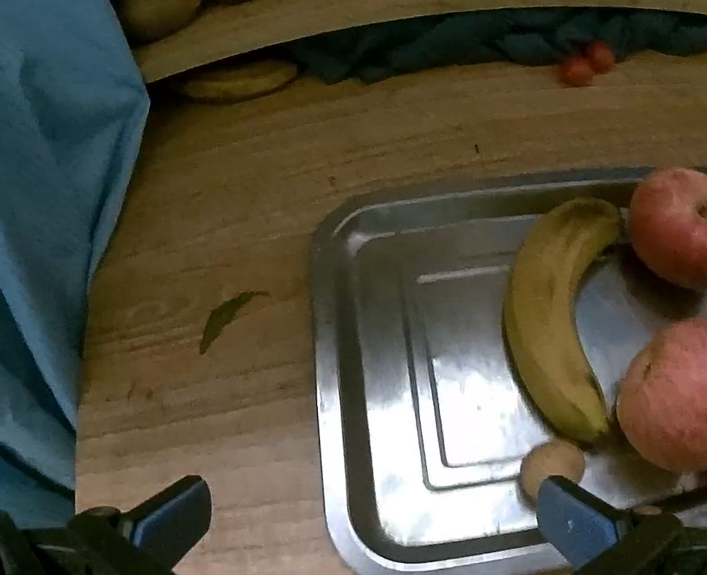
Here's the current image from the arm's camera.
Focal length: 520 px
Estimate the distance from the camera to the surface at (639, 259).
25.5 centimeters
depth from camera for the surface at (56, 48)
25.0 centimeters
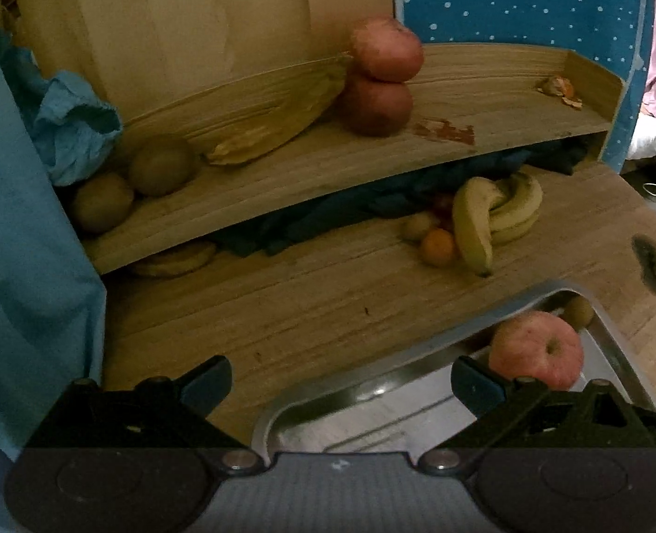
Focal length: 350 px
Estimate the distance from the camera to the surface at (370, 128).
30.2 centimeters
depth from camera for the surface at (316, 271)
30.9 centimeters
